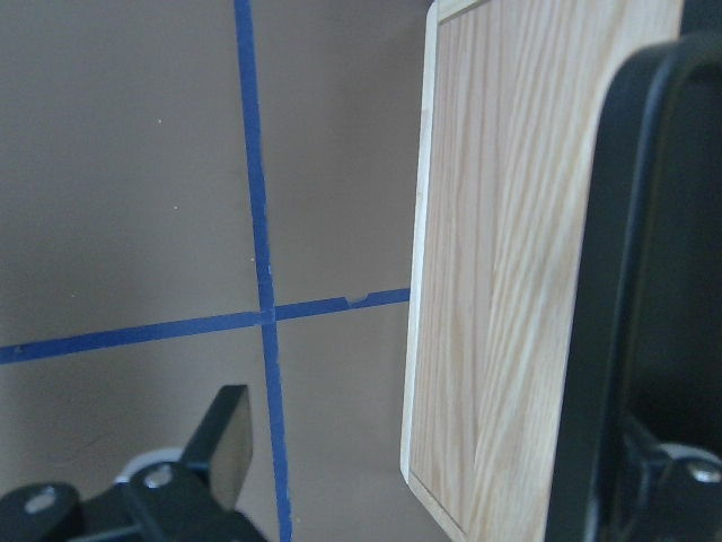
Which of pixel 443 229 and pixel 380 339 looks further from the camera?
pixel 380 339

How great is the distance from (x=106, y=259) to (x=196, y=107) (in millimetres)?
100

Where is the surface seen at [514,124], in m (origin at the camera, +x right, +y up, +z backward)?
(0.072, 0.072, -0.262)

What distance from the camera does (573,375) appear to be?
0.414ft

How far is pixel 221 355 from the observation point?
1.092ft

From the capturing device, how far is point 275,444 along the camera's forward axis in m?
0.36

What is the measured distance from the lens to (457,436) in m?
0.32

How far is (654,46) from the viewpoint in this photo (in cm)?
11.2

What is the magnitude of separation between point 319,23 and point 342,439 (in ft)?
0.90

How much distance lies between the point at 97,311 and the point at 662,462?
29.1cm

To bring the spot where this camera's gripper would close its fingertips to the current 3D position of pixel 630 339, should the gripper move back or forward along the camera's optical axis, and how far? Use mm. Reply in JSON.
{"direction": "back", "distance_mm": 45}

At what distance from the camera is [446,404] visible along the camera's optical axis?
1.085 feet

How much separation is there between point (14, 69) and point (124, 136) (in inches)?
2.30

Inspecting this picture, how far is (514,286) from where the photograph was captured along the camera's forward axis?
26.7 cm

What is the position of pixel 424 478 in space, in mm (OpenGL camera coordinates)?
(37, -142, -359)

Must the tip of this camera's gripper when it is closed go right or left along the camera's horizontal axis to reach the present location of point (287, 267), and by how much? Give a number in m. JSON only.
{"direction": "left", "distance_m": 0.064}

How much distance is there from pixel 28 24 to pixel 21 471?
24.5cm

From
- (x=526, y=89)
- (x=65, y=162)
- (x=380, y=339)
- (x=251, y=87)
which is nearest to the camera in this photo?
(x=526, y=89)

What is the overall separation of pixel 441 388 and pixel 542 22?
0.21 metres

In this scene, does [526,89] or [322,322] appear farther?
[322,322]

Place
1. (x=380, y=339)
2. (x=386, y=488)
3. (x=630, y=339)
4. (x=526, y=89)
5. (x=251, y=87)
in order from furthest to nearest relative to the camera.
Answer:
1. (x=386, y=488)
2. (x=380, y=339)
3. (x=251, y=87)
4. (x=526, y=89)
5. (x=630, y=339)

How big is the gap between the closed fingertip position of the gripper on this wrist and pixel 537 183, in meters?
0.14

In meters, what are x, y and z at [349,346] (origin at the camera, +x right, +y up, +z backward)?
(-0.015, -0.053, -0.364)

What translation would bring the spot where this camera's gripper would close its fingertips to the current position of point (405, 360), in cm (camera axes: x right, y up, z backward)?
(1.4, -2.8, -22.3)

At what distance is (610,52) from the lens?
207mm

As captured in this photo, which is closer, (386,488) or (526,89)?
(526,89)

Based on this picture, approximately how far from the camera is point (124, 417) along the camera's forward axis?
318 millimetres
